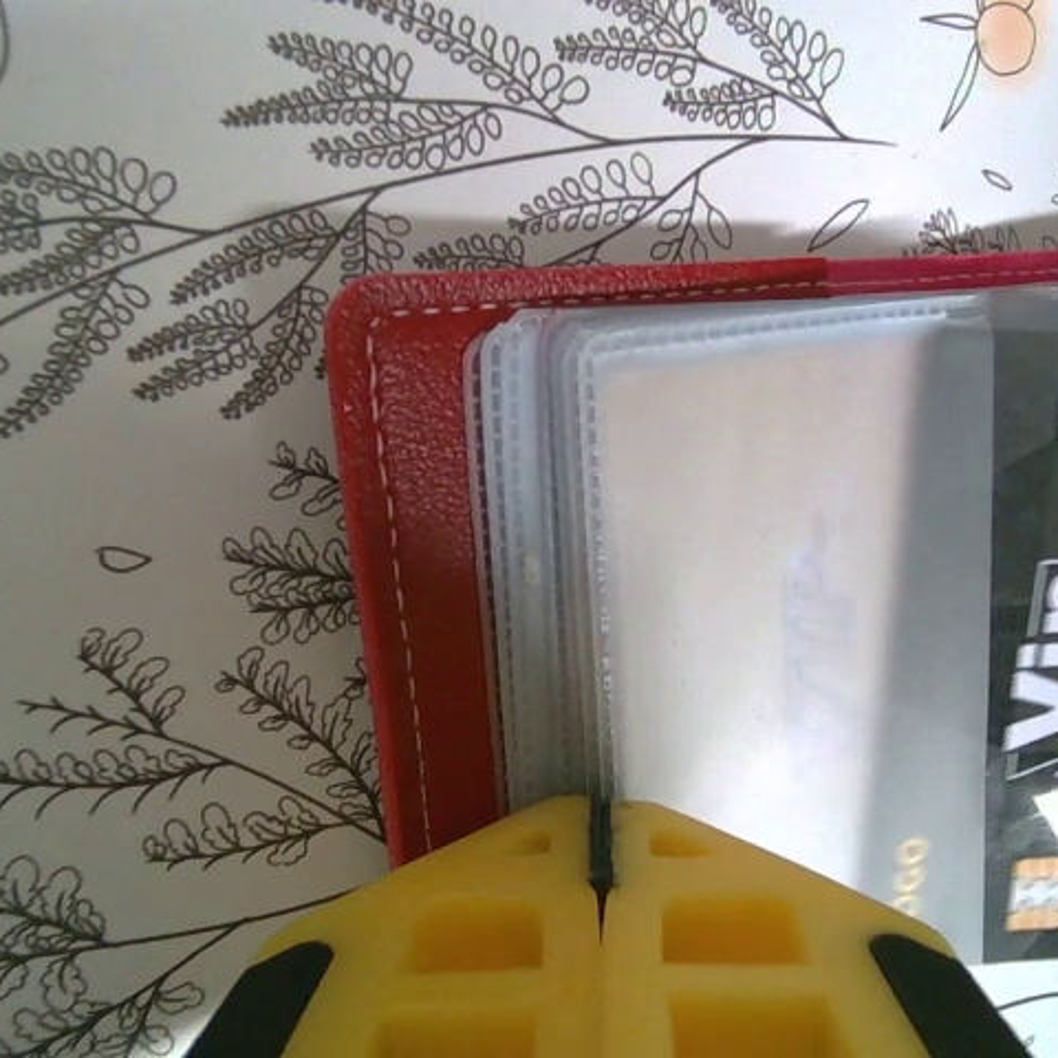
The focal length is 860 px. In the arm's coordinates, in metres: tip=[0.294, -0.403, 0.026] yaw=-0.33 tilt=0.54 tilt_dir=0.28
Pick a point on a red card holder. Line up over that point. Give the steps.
Red card holder: pixel (402, 331)
Going straight down, the gripper lands at: (562, 807)
Gap right in the picture ≈ -0.018 m
Gap up in the picture ≈ 0.054 m
Picture right, in the arm's axes = (cos(yaw), sin(yaw)) = (cos(-0.33), sin(-0.33)) = (0.946, -0.324)
Picture up, in the arm's axes = (-sin(yaw), cos(yaw)) = (0.324, 0.946)
Move = gap right × picture right + gap up × picture up = -0.018 × (0.946, -0.324) + 0.054 × (0.324, 0.946) = (0.000, 0.057) m
Target = tip + move = (0.294, -0.403) + (0.000, 0.057) = (0.294, -0.346) m
Distance to move = √(0.000² + 0.057²) = 0.057 m
Lined up before the move (within 0.02 m)? 0.057 ≥ 0.02, so no
